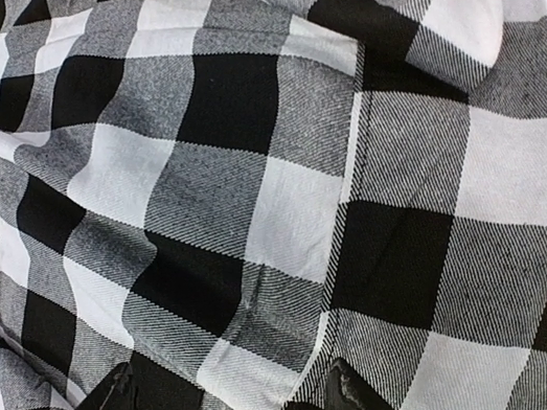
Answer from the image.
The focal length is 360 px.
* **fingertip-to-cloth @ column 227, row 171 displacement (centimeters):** left 0.0, then up 3.8, then forward 6.5
